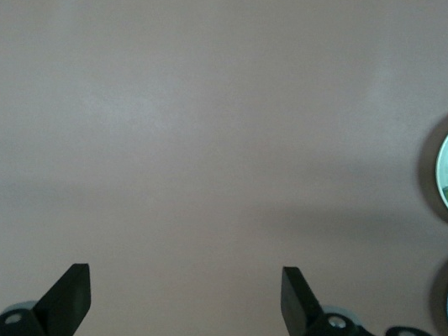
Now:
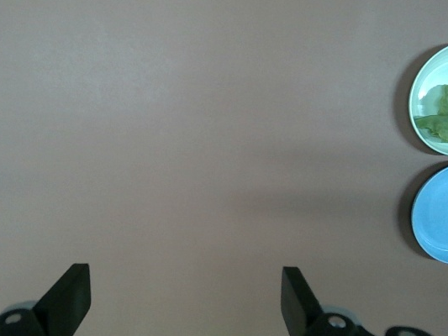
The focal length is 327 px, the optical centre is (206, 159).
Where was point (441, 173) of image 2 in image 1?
out of view
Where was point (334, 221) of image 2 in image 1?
[350, 307]
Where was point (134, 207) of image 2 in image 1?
[121, 281]
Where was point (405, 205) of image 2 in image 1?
[438, 292]
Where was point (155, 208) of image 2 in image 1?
[142, 283]
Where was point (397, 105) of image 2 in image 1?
[422, 173]
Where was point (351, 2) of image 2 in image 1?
[362, 58]
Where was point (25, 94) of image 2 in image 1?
[11, 157]
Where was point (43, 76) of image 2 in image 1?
[29, 139]
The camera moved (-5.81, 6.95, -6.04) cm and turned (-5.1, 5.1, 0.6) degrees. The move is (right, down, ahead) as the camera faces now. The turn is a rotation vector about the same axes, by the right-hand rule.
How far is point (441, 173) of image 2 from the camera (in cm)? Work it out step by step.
Match in image 1: out of view, so can't triangulate
Depth ≈ 58.3 cm
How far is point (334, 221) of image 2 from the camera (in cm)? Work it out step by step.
Match in image 1: (350, 307)
Lens distortion: small
Without the rotation = (350, 307) rotated by (5.1, -5.1, -0.6) degrees = (314, 268)
Disparity in y = 268 - 221 = 47 px
Pixels from centre = 268 - 159 = 109 px
Depth = (focal length × move down - pixels from centre × move ahead) / disparity = (327 × 6.95 - 109 × (-6.04)) / 47 = (2272.65 - (-658.36)) / 47 = 2931.01 / 47 = 62.4 cm
